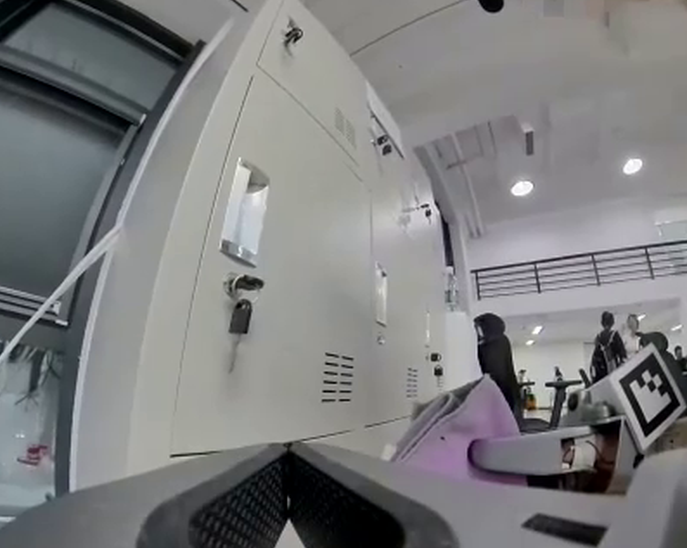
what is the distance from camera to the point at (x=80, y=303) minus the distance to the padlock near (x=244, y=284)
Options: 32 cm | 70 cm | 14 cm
32 cm
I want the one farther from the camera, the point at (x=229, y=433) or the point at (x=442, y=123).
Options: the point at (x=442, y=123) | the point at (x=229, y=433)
the point at (x=442, y=123)
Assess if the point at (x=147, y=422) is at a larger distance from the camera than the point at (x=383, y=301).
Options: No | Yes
No
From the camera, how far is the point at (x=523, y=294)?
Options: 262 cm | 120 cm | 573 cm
573 cm
